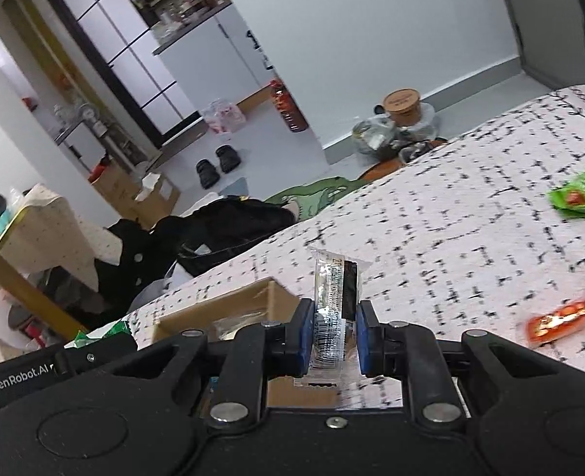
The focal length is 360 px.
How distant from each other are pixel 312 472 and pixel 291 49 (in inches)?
52.15

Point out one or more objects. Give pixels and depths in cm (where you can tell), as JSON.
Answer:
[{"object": "patterned bedspread", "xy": [472, 240], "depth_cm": 30.3}, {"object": "red-orange candy", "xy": [559, 321], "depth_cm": 19.9}, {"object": "small clear wrapped snack", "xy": [334, 299]}, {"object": "green candy packet", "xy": [581, 194], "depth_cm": 23.2}]

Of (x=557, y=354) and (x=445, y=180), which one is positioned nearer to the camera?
(x=557, y=354)

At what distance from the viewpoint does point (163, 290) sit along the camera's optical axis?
1270mm

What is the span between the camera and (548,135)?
12.31 inches

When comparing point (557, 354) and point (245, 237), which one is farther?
point (245, 237)

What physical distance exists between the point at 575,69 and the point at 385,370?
49.88 inches

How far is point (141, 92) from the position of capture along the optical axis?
2.81m

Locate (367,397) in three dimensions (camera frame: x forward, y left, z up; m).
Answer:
(0.277, -0.059, -0.134)

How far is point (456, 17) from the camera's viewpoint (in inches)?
41.45

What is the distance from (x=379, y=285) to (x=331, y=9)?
109.8 cm

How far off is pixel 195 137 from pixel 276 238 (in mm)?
2511

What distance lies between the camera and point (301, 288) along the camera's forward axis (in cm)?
40.9

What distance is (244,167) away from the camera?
6.109ft

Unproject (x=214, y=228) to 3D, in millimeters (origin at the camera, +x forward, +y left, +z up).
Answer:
(1150, 250, 28)

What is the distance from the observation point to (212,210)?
121.3 centimetres

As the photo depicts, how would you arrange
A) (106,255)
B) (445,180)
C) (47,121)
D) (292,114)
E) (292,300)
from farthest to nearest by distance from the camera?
(47,121), (292,114), (106,255), (445,180), (292,300)

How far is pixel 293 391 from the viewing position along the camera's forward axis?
23.7cm
